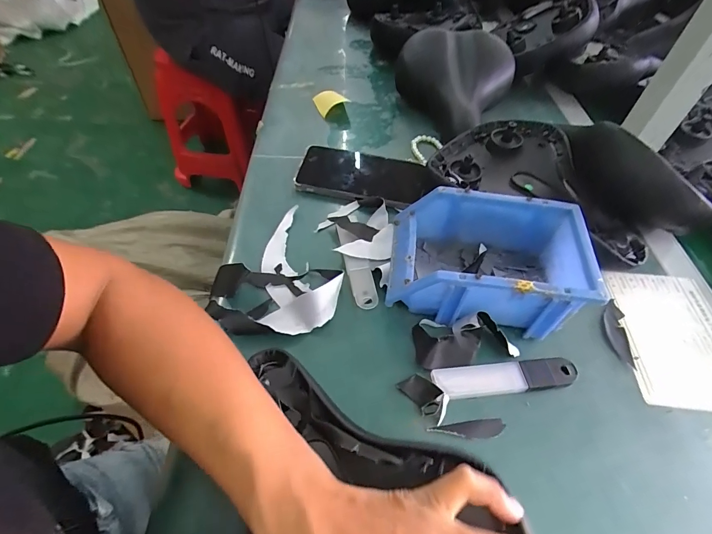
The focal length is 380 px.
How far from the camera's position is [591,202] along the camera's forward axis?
1.375 ft

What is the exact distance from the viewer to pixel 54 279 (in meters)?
0.210

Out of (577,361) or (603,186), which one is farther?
(603,186)

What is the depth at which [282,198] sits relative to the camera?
0.477m

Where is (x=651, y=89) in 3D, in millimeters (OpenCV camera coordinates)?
(367, -221, 467)

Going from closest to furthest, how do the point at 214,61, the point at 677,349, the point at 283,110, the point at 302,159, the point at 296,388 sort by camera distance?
the point at 296,388 < the point at 677,349 < the point at 302,159 < the point at 283,110 < the point at 214,61

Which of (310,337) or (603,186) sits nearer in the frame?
(310,337)

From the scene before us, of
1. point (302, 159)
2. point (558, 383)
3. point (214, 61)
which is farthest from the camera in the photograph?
point (214, 61)

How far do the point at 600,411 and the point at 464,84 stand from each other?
0.506m

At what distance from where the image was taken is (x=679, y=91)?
0.441m

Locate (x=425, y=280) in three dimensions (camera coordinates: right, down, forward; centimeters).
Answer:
(6.0, 1.1, 32.3)

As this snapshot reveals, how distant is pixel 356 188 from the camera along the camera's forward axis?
0.480 metres

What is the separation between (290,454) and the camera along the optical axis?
21.4 centimetres

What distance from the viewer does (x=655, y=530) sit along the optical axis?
0.906 ft

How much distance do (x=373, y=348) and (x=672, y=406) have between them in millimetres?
269

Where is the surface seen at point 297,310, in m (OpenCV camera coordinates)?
(-0.056, 0.042, 0.360)

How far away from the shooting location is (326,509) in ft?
0.643

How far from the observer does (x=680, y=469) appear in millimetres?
303

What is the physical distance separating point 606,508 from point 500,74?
0.604m

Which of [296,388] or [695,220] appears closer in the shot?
[296,388]

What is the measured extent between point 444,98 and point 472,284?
0.410m

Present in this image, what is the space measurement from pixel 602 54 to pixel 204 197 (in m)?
1.619

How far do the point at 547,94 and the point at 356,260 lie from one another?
1.793 feet
